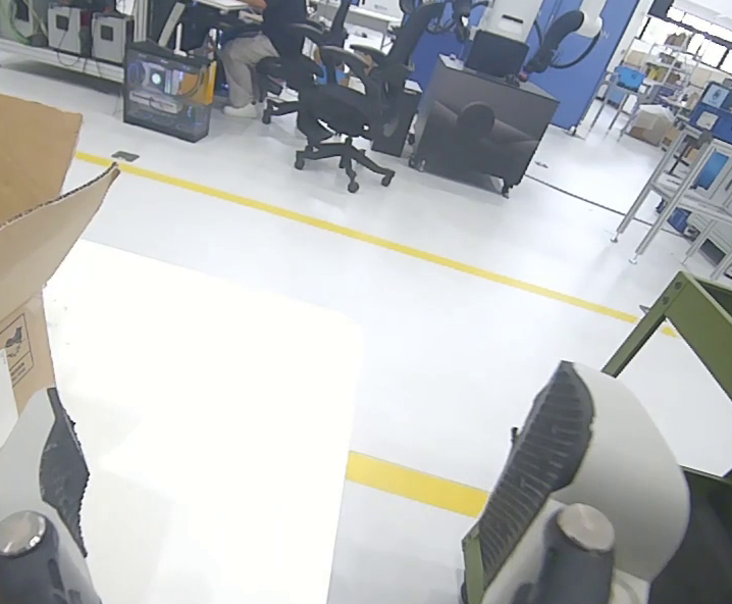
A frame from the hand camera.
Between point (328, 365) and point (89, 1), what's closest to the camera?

point (328, 365)

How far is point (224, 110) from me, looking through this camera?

around 11.3 ft

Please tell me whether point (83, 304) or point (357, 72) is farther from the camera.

point (357, 72)

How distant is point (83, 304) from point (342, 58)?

around 8.5 ft

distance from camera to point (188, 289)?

around 2.1 ft

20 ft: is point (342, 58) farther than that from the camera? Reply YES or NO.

NO

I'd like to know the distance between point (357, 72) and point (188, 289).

around 8.1 ft

